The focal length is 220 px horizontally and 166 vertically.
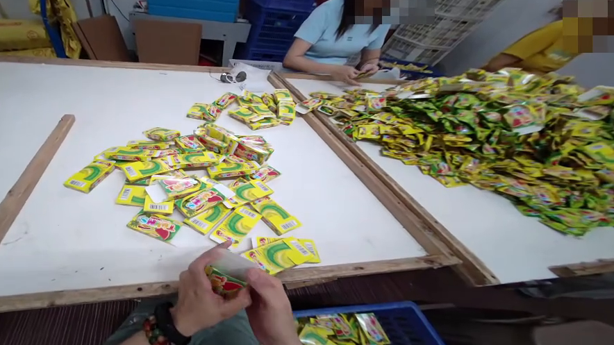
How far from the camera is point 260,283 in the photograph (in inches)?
9.69

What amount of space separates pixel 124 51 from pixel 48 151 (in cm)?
237.9

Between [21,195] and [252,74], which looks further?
[252,74]

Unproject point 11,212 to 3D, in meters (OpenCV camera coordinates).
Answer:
(-0.494, 0.090, 0.197)

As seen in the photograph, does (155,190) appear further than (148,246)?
Yes

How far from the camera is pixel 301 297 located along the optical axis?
1.03 metres

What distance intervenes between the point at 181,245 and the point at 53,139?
0.48 meters

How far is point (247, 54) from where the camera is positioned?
2.41 meters

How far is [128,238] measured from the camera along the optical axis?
0.964ft

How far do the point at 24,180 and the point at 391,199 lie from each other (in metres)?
0.85

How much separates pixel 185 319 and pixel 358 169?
0.64 m

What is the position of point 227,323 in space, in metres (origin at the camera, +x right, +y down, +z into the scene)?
(-0.146, 0.421, 0.409)

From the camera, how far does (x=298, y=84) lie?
3.844 ft

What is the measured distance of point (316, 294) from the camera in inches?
43.03

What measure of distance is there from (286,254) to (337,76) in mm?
1178

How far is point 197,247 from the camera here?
34.5 centimetres

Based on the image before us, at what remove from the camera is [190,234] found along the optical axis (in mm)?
353

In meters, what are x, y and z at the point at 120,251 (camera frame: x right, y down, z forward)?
(-0.297, 0.183, 0.271)

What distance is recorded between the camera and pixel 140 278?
0.26 meters

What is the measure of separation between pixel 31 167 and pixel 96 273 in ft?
1.13
